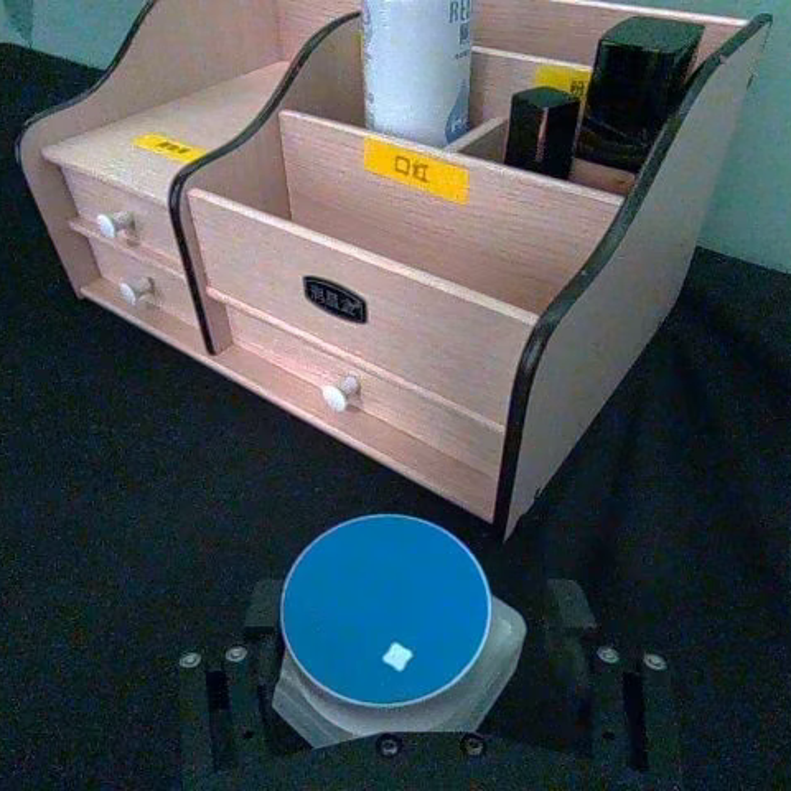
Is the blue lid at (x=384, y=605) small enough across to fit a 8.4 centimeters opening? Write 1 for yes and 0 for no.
1

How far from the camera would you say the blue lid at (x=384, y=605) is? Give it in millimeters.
It's about 162 millimeters away.

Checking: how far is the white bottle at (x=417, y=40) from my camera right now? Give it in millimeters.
That's 244 millimeters.

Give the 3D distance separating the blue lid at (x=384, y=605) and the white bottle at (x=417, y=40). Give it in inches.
I get 8.0 inches.

